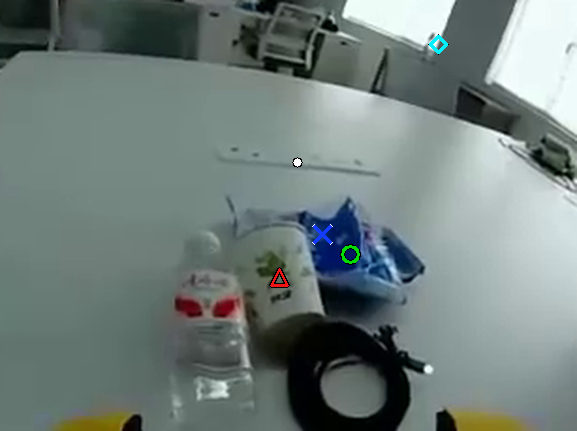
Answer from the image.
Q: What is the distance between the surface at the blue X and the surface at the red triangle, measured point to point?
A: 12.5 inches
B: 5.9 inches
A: B
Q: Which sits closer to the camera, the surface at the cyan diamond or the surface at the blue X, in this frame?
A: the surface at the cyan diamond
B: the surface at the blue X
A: B
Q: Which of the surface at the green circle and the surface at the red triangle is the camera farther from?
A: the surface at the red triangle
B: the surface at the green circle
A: B
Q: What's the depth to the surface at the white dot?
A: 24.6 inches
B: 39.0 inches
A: A
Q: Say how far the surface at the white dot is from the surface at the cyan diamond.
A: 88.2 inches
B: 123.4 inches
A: B
